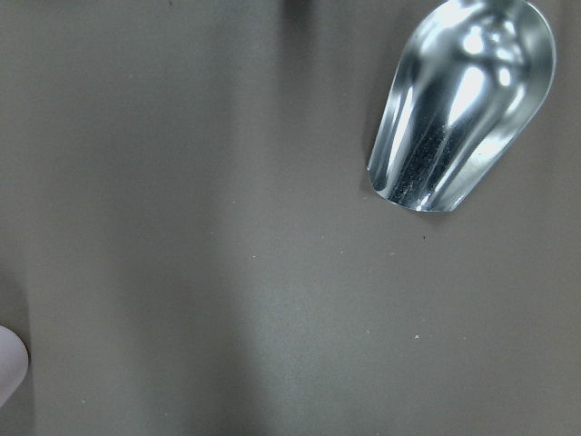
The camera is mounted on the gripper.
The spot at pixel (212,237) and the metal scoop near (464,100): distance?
Estimated: 7.9 inches.
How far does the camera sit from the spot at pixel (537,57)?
I'd estimate 11.1 inches.
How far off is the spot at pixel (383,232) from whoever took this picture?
Roughly 12.5 inches from the viewpoint.
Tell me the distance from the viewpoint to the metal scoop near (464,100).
About 10.9 inches from the camera.
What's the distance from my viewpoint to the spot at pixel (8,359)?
I'd estimate 11.9 inches.
